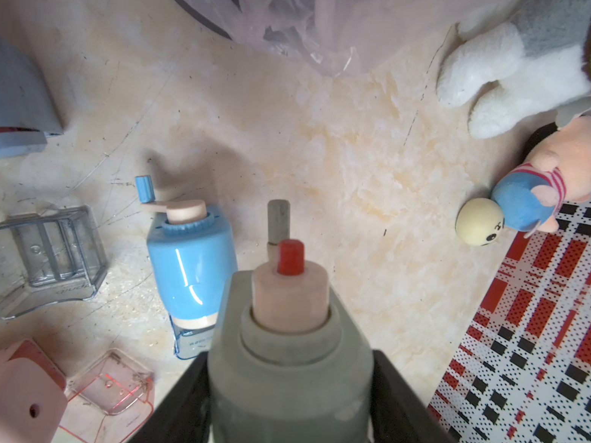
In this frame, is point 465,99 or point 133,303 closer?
point 133,303

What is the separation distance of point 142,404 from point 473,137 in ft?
1.688

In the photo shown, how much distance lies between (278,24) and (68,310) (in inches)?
10.25

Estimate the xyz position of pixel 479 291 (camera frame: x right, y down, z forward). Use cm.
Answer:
(34.3, 12.3, 48.6)

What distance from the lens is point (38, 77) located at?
0.164 metres

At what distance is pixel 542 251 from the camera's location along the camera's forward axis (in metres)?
0.524

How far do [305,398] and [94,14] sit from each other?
25.6 centimetres

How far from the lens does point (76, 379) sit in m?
0.227

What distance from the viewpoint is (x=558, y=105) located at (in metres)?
0.295

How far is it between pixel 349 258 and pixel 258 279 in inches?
10.50

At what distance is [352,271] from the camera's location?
33.9 cm

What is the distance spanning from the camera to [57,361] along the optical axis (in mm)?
218

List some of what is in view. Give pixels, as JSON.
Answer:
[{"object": "pale green pencil sharpener", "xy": [290, 349]}]

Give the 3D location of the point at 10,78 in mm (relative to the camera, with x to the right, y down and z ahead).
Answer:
(-150, -70, 130)

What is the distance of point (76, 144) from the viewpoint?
189 millimetres

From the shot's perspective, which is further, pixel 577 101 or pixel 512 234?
pixel 512 234

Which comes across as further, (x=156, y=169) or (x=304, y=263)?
(x=156, y=169)

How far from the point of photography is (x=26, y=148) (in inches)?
5.19
